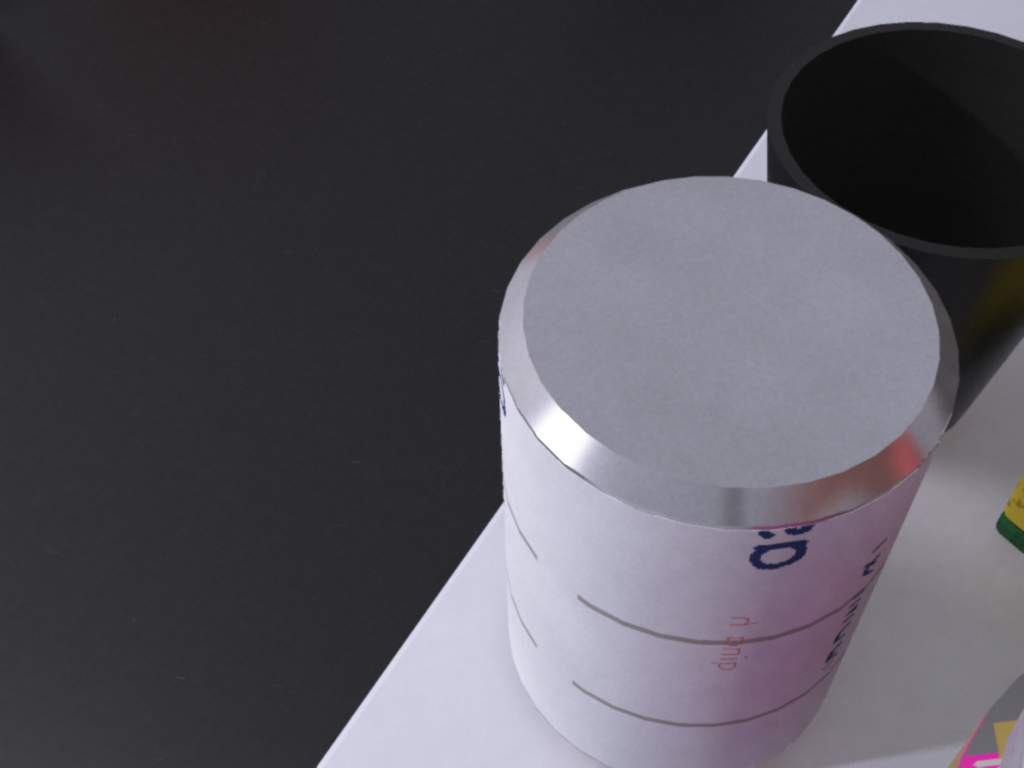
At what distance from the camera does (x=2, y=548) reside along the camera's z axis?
1.181 meters

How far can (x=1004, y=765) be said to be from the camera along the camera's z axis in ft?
0.475

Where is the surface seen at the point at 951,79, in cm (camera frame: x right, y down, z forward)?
(10.6, -7.4, 29.4)

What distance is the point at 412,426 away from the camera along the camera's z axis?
1.265 metres

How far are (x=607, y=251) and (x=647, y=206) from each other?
13 mm

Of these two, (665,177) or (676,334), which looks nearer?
(676,334)

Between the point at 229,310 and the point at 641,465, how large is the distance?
1.244m

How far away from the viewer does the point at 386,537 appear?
118.2 cm

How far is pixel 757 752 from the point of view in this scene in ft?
0.814

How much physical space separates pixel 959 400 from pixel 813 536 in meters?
0.135

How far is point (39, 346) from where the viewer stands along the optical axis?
134.1 cm

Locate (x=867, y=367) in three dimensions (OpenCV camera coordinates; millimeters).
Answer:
(55, -3, 187)

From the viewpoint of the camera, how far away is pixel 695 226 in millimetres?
207

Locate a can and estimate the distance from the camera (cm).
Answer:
[707, 460], 17.7 cm

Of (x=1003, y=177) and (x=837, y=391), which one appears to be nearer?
(x=837, y=391)

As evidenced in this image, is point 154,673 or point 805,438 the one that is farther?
point 154,673

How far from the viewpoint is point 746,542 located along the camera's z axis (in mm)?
178

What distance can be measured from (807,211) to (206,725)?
97.3cm
